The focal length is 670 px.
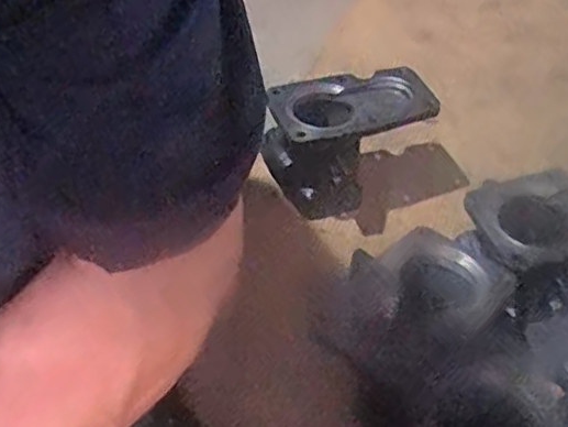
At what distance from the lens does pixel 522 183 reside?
0.672 m

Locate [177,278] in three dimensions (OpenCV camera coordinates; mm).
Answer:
(-44, 27, 279)

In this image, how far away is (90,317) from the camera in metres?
0.264

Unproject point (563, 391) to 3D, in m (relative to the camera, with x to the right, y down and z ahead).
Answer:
(0.221, 0.140, 0.518)

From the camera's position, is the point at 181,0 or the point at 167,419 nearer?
the point at 181,0

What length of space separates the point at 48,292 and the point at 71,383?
1.42 inches

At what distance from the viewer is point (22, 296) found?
262mm

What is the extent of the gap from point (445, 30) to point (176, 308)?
0.986 metres

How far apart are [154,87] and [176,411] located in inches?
17.23

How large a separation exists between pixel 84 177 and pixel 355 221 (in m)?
0.574

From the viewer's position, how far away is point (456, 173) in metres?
0.866

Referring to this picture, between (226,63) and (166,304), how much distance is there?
0.101m

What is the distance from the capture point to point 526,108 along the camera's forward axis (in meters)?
1.024

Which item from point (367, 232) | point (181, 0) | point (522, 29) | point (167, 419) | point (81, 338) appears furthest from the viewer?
point (522, 29)

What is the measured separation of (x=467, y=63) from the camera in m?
1.066

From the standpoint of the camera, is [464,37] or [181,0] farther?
[464,37]

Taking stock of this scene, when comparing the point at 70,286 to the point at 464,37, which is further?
the point at 464,37

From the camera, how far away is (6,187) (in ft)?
0.862

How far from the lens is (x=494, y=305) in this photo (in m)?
0.581

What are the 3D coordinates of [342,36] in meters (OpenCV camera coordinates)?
(0.126, -0.380, 1.431)

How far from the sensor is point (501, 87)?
1.045 m

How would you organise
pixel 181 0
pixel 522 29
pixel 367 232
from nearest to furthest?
pixel 181 0 < pixel 367 232 < pixel 522 29

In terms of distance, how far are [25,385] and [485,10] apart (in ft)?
3.542
